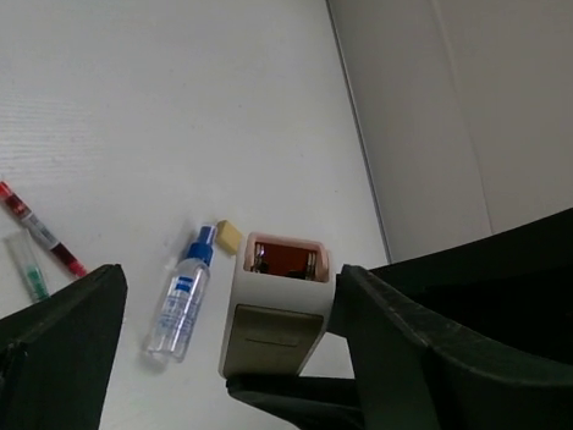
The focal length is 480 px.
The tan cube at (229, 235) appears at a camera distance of 0.48 metres.
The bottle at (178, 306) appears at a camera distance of 0.40 metres.
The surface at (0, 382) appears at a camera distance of 0.07 metres.
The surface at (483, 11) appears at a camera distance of 0.74 metres.
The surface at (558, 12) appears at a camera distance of 0.69 metres.
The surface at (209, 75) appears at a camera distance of 0.52 metres.
